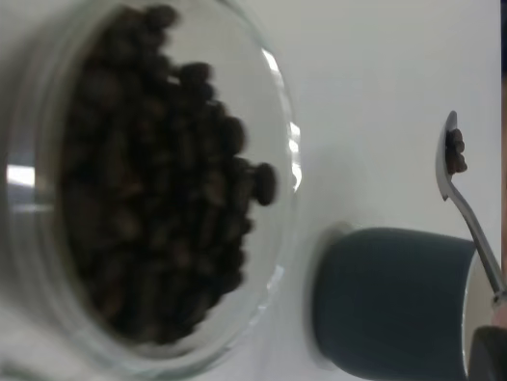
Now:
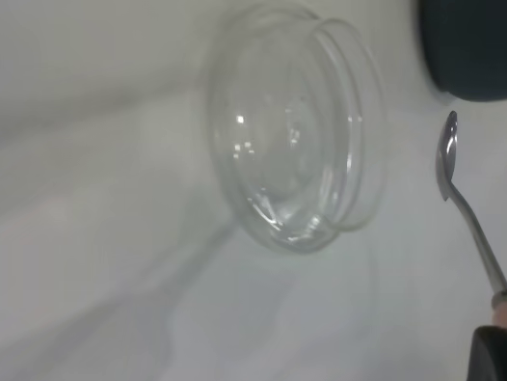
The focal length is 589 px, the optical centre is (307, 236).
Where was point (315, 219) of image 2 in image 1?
out of view
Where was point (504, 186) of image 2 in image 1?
out of view
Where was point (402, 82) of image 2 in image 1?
[282, 368]
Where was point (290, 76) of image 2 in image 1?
out of view
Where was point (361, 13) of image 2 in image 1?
[239, 327]
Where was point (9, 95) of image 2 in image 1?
out of view
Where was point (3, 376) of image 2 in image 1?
out of view
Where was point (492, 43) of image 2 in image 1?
[367, 344]
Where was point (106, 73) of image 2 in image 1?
out of view
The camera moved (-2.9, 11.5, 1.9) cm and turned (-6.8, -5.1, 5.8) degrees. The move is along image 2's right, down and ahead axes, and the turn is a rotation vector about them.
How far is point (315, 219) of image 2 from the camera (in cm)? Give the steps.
Same point in image 1: out of view, so can't triangulate
Estimated depth ≈ 24.3 cm
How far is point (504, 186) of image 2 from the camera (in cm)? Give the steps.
Same point in image 1: out of view, so can't triangulate
Estimated depth ≈ 48.3 cm
